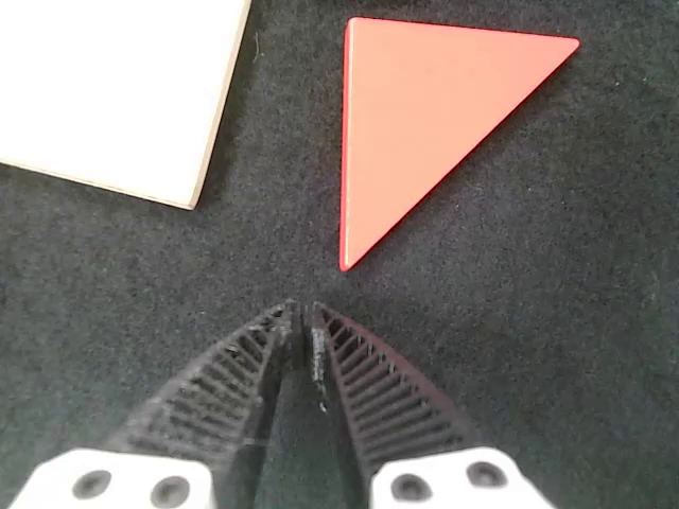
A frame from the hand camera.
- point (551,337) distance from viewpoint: 138 mm.
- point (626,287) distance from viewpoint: 141 mm.
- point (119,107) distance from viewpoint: 131 mm.
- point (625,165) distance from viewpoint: 144 mm.
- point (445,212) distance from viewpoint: 139 mm.
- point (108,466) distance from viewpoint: 72 mm.
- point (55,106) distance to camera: 129 mm.
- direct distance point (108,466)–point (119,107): 95 mm.
